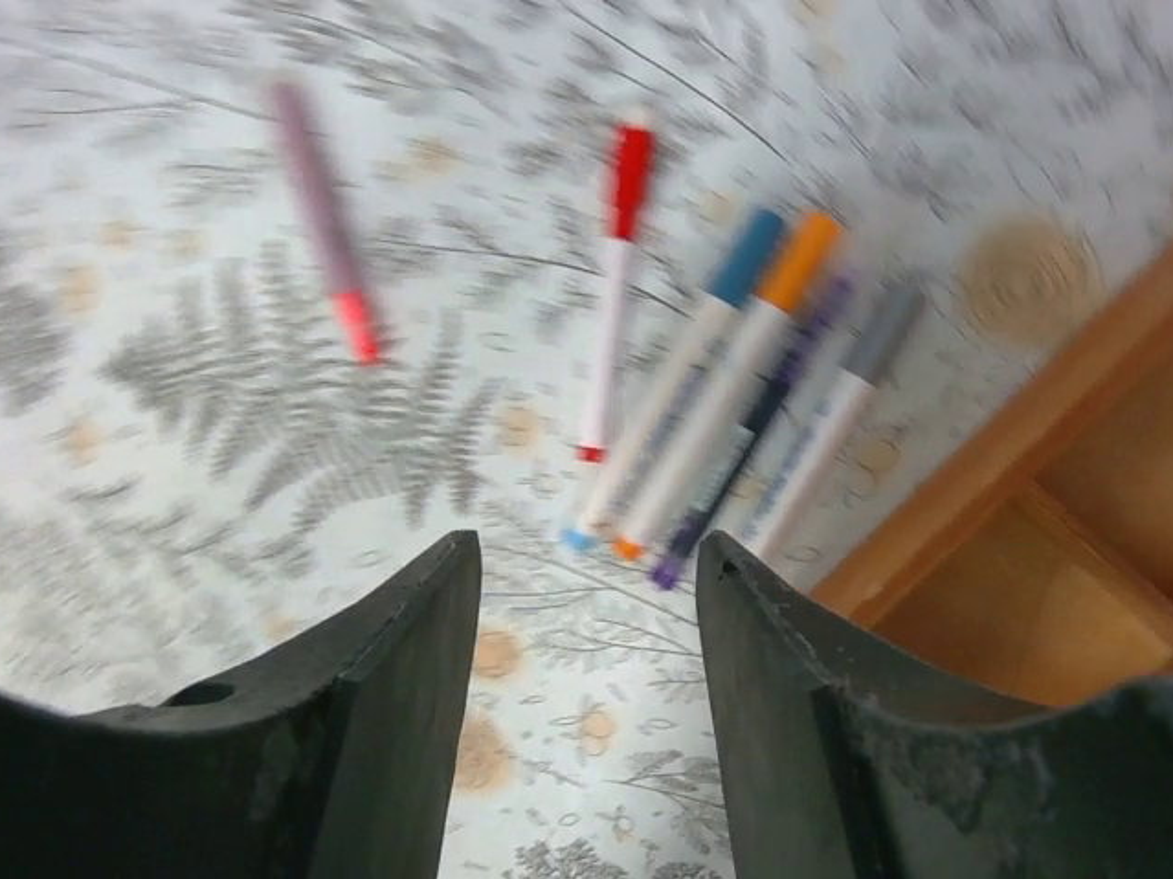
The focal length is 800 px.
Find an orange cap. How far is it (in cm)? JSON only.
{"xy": [804, 263], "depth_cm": 23.6}
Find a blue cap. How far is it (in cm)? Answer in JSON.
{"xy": [751, 250], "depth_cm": 24.3}
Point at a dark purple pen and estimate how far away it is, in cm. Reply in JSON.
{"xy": [759, 422], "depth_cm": 24.8}
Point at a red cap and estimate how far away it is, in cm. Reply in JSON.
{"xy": [630, 178], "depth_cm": 24.7}
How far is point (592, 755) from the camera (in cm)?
27.7
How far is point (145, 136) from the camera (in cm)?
29.3
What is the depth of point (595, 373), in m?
0.259
